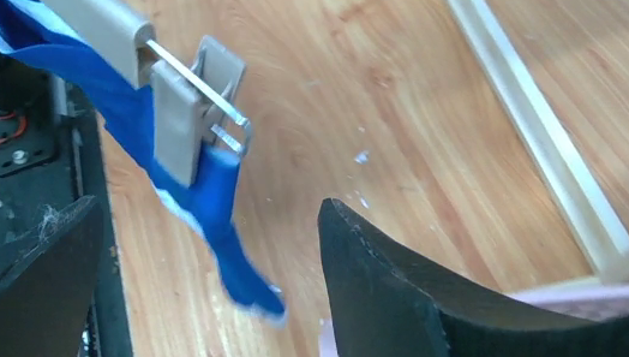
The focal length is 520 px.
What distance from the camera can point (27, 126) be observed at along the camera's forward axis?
0.493m

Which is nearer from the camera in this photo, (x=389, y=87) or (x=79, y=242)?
(x=79, y=242)

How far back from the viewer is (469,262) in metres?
0.403

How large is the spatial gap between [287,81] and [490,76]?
0.581ft

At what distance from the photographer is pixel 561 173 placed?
392mm

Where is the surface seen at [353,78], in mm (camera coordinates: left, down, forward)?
(-35, -94, 490)

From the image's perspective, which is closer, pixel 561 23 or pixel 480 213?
pixel 480 213

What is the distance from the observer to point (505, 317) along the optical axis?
7.1cm

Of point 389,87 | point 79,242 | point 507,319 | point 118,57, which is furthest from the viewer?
point 389,87

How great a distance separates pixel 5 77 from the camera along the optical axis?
45.9 centimetres

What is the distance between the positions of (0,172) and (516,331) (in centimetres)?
53.6

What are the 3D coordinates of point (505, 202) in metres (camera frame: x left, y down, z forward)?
(-0.143, 0.017, 0.421)

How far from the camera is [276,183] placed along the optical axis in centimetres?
44.8

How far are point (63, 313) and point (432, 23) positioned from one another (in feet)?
1.541

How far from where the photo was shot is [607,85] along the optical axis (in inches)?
18.04

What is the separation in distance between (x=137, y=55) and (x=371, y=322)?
0.118 m

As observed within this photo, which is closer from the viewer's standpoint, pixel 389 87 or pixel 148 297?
pixel 148 297

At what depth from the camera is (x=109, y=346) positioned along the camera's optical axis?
402 millimetres

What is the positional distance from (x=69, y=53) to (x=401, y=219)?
0.288m

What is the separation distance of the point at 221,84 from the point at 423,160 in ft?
0.976

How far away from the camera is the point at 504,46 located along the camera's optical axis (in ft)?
1.408

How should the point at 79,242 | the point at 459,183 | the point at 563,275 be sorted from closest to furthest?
the point at 79,242
the point at 563,275
the point at 459,183

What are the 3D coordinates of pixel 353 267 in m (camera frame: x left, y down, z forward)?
(-0.008, 0.018, 0.112)
